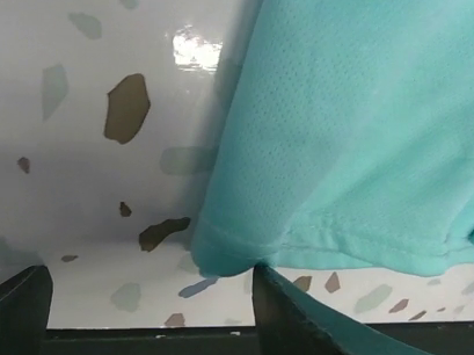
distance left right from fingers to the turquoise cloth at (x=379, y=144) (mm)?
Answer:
Probably 77 mm right.
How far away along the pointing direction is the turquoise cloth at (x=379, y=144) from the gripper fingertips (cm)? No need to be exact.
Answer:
3 cm along the approach axis.
